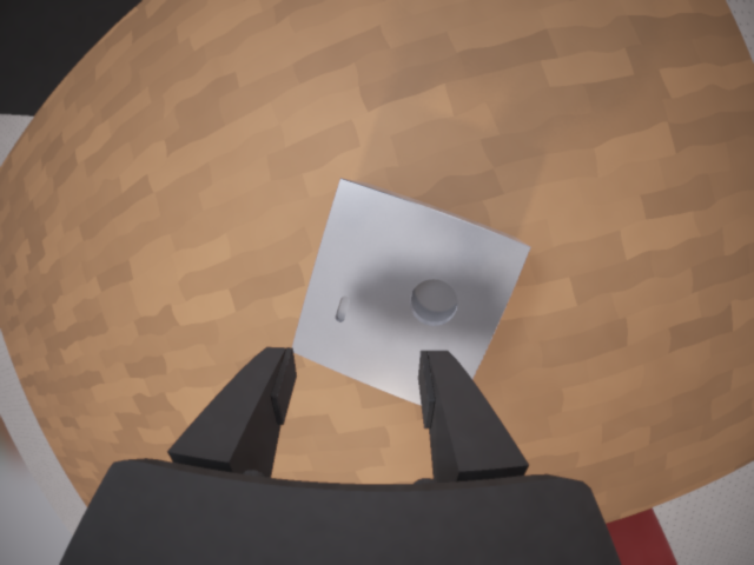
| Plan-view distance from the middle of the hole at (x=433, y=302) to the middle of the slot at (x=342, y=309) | 44 millimeters |
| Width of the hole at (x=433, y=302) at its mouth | 22 millimeters |
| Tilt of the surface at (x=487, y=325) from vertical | 90° |
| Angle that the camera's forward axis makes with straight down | 18° |
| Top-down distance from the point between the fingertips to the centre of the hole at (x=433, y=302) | 27 millimeters |
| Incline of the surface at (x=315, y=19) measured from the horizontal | 0° |
